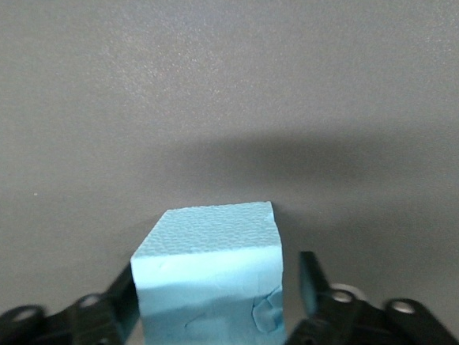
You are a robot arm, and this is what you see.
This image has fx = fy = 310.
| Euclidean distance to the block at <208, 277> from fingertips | 2.2 in |
